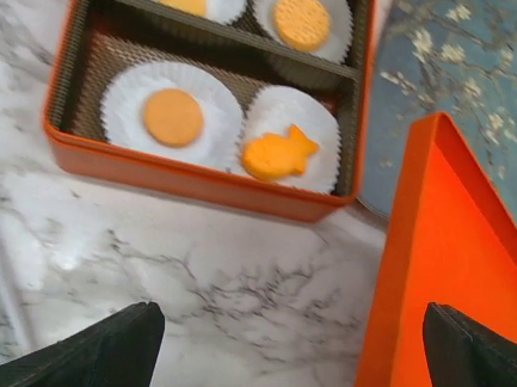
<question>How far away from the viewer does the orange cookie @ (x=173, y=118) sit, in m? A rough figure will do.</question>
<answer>The orange cookie @ (x=173, y=118) sits about 0.33 m away.</answer>
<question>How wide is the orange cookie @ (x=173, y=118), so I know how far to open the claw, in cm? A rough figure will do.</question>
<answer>4 cm, roughly.</answer>
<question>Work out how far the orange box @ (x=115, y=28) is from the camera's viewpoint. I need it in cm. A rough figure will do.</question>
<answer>Maybe 31 cm.</answer>
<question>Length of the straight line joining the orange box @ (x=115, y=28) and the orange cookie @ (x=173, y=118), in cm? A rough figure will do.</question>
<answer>That's roughly 7 cm.</answer>
